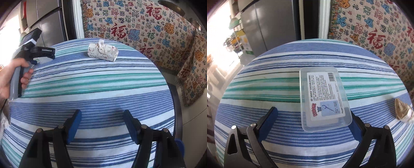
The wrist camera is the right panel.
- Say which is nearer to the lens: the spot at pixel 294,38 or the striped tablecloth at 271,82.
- the striped tablecloth at 271,82
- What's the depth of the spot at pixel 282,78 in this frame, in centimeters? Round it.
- around 13 centimeters
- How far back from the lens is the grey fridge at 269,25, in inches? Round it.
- around 16 inches
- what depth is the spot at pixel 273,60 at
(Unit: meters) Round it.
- around 0.16 meters
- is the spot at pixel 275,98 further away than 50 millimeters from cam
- yes
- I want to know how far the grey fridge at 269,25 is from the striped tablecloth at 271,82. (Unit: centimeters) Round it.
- around 57 centimeters
